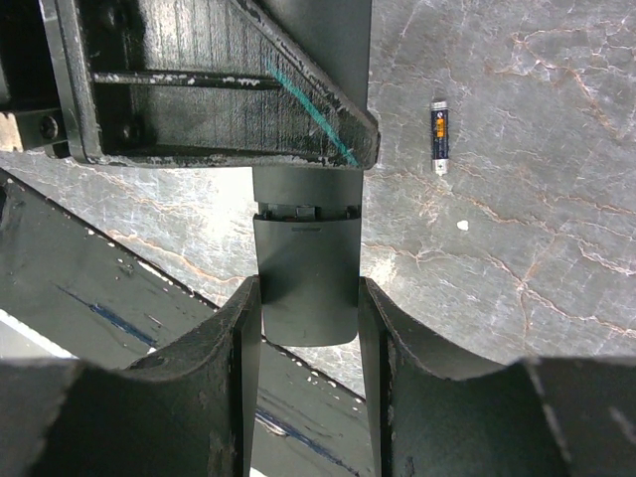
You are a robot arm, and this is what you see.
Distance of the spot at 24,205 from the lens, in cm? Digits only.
30.4
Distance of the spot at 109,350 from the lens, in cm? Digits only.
32.5
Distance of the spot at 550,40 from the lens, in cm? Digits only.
21.4
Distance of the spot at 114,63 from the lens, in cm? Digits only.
10.5
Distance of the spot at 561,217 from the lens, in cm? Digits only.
23.8
